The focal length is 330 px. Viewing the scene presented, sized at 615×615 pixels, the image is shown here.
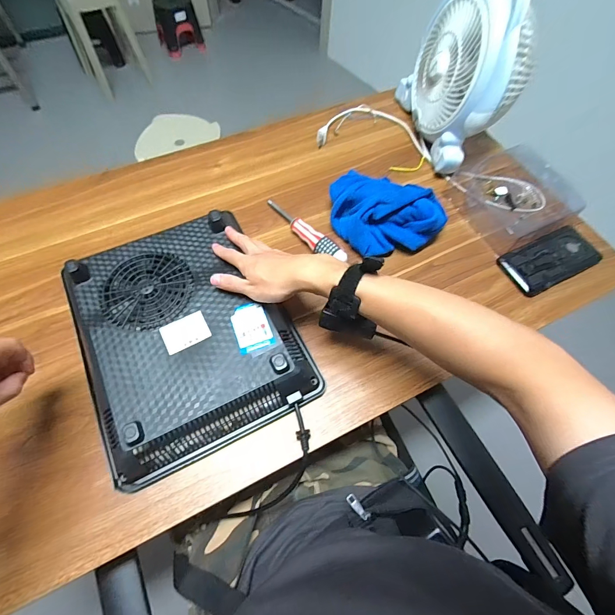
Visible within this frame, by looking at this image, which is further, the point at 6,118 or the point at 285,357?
the point at 6,118

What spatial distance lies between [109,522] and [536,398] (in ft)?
1.484

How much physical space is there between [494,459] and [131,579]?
0.530 metres

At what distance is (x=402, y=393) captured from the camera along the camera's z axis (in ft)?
1.454

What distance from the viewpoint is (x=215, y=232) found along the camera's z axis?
1.657 feet

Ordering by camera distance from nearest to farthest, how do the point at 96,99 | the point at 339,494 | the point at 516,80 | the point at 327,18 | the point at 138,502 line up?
1. the point at 138,502
2. the point at 339,494
3. the point at 516,80
4. the point at 96,99
5. the point at 327,18

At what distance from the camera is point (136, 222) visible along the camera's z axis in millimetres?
560

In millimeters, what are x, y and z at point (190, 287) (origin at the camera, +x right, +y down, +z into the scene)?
(-160, -26, 450)

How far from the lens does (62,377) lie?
431 mm

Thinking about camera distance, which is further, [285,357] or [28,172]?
[28,172]

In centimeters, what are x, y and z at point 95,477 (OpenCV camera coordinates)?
(-25.2, 20.2, 37.8)

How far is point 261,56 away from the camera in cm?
230.3

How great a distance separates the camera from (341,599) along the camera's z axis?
1.019 ft

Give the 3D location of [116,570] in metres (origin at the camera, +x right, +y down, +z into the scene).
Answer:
(-0.247, 0.339, 0.405)

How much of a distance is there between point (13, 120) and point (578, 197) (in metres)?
2.530

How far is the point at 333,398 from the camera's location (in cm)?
43.5

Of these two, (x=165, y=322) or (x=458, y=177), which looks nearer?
(x=165, y=322)

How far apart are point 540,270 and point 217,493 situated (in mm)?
578

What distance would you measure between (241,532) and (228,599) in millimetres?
72

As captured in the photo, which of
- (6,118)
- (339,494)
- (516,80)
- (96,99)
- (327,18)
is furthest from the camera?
(327,18)

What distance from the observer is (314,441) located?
1.343ft

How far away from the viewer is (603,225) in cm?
57.9

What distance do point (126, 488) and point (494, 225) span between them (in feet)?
2.206
